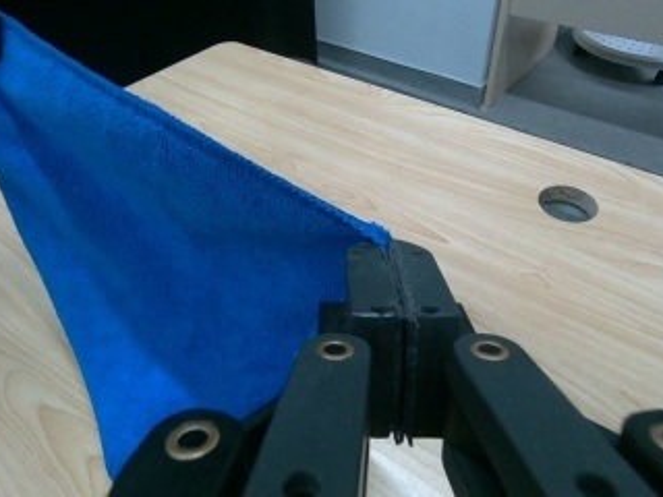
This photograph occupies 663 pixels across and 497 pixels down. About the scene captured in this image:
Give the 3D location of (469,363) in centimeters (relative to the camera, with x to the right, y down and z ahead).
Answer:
(2.0, 1.7, 6.6)

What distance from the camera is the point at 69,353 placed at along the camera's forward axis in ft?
1.06

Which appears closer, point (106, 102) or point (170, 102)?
point (106, 102)

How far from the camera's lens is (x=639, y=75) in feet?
5.41

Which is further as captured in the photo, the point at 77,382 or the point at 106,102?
the point at 77,382

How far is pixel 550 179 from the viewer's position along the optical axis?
41.4cm

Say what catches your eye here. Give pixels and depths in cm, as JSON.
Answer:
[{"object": "cloth", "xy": [156, 249], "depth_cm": 20.9}]

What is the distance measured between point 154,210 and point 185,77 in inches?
18.99

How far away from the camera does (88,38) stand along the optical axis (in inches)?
39.46

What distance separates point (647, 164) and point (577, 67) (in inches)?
24.80

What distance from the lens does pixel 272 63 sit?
62.6 centimetres

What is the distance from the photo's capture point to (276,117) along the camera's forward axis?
527mm

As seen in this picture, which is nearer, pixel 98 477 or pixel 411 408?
pixel 411 408

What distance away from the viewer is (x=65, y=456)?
0.897 feet

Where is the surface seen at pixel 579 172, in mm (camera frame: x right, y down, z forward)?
(234, -72, 417)

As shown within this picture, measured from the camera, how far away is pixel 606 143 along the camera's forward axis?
4.544 ft

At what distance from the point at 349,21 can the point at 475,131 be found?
146.4 centimetres

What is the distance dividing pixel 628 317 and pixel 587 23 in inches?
51.43
